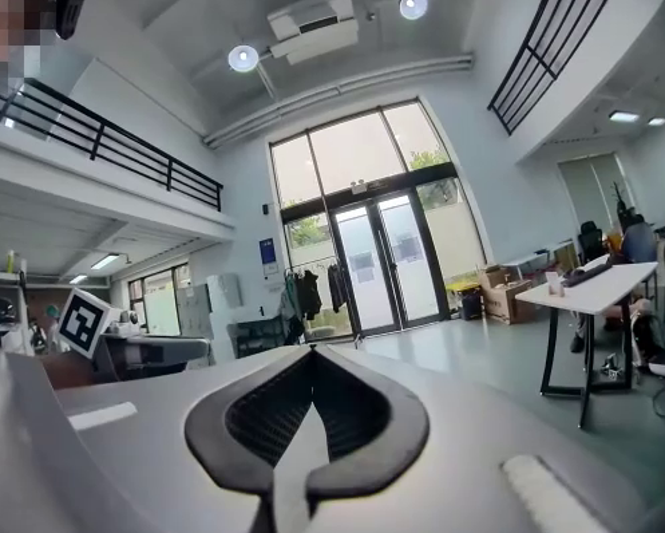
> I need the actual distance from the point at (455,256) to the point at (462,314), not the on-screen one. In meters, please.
0.962 meters
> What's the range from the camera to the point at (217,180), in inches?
147.8 inches
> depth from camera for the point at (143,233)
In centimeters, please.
263.4 centimeters
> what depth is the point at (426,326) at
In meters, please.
3.311 meters
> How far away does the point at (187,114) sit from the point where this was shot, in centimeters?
280.2 centimeters
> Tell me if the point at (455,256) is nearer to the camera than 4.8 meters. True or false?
true
